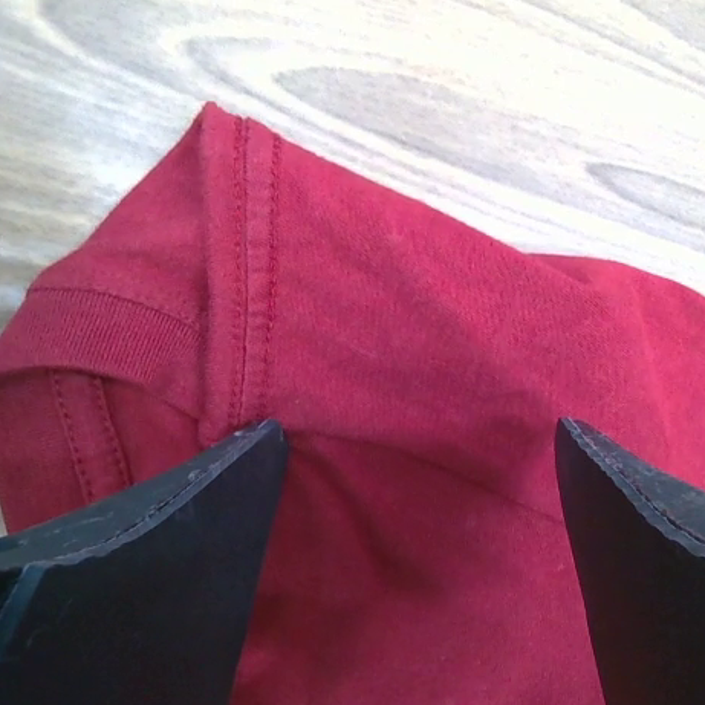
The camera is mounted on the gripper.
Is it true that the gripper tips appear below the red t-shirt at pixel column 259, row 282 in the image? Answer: yes
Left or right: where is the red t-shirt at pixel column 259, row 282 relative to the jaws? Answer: left
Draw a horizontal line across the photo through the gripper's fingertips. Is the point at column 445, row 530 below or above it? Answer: below
